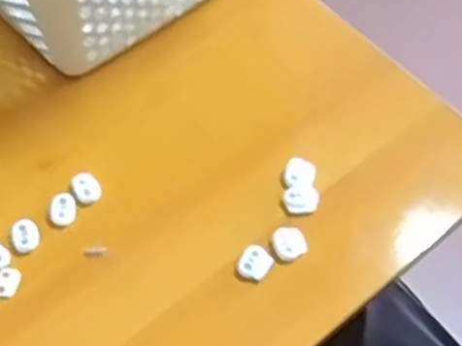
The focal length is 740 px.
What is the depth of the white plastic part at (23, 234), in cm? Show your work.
Edges: (25, 218), (25, 254)
True span: about 2.3 cm
Span in the image = 254 - 218 = 36 px
Depth = focal length * true span / span in the image = 740 * 2.3 / 36 = 47.3 cm
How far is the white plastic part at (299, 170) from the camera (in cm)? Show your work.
Edges: (282, 174), (316, 174)
True span: about 2.3 cm
Span in the image = 316 - 282 = 34 px
Depth = focal length * true span / span in the image = 740 * 2.3 / 34 = 50.1 cm
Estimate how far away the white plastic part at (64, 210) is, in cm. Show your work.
Edges: (62, 192), (62, 227)
True span: about 2.3 cm
Span in the image = 227 - 192 = 35 px
Depth = focal length * true span / span in the image = 740 * 2.3 / 35 = 48.6 cm
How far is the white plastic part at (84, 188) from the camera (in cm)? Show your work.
Edges: (77, 173), (94, 203)
True span: about 2.2 cm
Span in the image = sqrt((94 - 77)^2 + (203 - 173)^2) = 34 px
Depth = focal length * true span / span in the image = 740 * 2.2 / 34 = 47.9 cm
